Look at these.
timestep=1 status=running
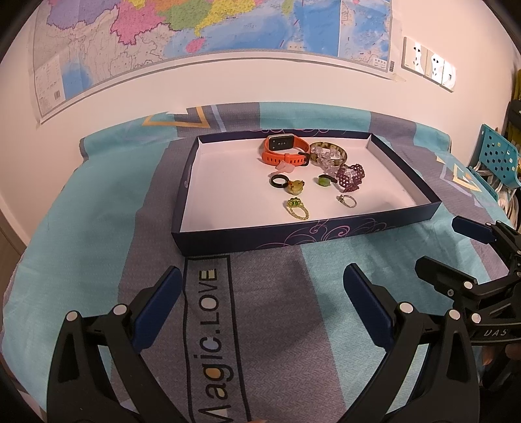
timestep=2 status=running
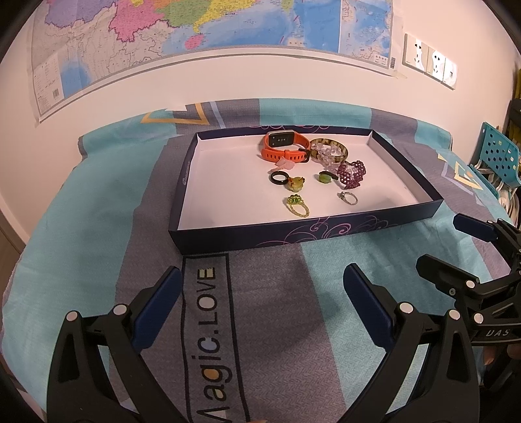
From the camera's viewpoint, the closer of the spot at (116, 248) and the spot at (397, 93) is the spot at (116, 248).
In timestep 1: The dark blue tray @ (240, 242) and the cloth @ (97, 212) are 20.6 centimetres apart.
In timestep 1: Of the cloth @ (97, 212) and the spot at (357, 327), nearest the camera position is the spot at (357, 327).
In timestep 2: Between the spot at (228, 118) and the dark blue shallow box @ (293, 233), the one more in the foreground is the dark blue shallow box @ (293, 233).
